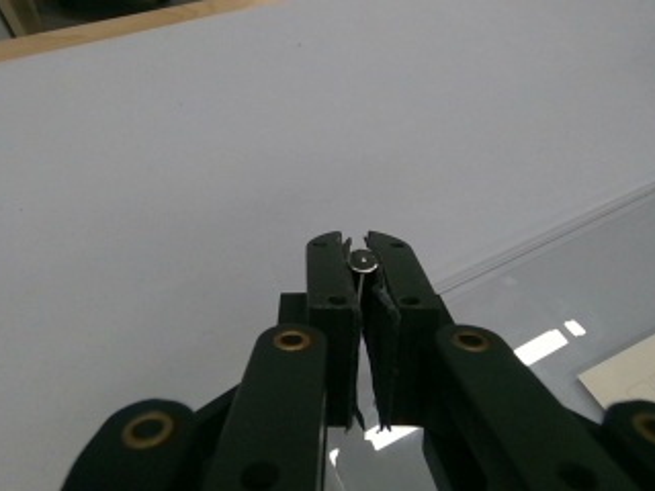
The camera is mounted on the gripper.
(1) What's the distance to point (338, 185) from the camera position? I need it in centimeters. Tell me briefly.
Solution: The camera is separated from point (338, 185) by 19.5 centimeters.
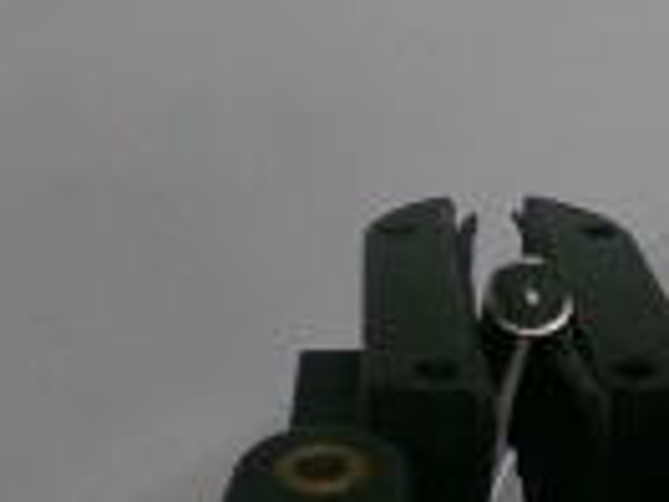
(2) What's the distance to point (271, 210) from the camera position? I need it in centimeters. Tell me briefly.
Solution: The camera is separated from point (271, 210) by 14.7 centimeters.
